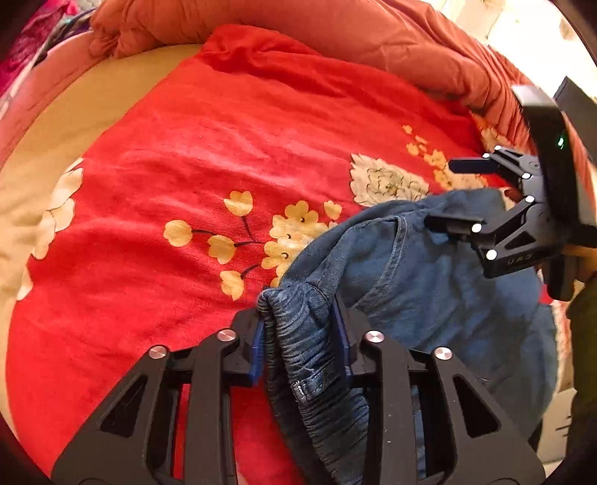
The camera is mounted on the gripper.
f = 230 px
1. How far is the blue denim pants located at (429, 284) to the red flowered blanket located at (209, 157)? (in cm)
18.3 cm
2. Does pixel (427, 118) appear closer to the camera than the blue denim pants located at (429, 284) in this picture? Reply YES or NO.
NO
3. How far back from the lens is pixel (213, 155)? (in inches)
6.0 in
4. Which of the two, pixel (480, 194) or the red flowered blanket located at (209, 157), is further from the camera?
pixel (480, 194)
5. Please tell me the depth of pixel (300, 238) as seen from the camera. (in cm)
15.1 cm
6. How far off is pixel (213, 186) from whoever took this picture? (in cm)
14.2 cm
